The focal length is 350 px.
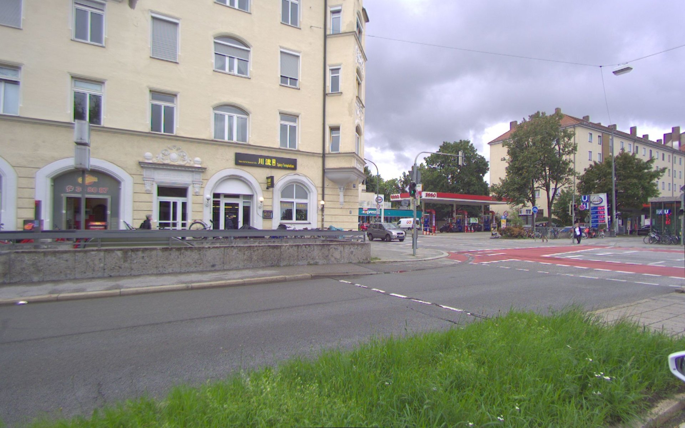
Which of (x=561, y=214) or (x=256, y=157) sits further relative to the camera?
(x=561, y=214)

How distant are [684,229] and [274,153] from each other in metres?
33.0

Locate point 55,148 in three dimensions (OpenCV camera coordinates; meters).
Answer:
(-12.26, -2.78, 14.88)

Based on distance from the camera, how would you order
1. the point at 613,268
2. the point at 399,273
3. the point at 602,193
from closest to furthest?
the point at 399,273
the point at 613,268
the point at 602,193

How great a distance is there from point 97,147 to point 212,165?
4907 mm

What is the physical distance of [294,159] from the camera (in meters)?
20.3

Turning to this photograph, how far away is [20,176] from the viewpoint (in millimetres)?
14300

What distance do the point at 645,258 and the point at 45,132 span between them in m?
25.6

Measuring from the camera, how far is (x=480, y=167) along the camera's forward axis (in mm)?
74054

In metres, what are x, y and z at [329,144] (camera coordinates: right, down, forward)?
(-0.99, -4.23, 21.58)

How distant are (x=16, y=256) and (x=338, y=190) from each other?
51.9 ft

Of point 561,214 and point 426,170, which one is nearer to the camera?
point 561,214

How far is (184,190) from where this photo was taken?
17.8 m

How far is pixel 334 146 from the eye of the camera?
24.6 meters

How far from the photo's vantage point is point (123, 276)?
8843mm

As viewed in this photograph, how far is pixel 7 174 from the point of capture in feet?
46.2

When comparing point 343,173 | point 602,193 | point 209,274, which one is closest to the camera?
point 209,274

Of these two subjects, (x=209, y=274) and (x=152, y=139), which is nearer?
(x=209, y=274)

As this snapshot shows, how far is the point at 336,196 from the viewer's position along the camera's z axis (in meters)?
21.9

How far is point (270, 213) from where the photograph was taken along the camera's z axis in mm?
19641

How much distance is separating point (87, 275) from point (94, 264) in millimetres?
293

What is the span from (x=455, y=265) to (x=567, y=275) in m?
3.44

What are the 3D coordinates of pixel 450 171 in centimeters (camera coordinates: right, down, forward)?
(2184, -900, 7310)
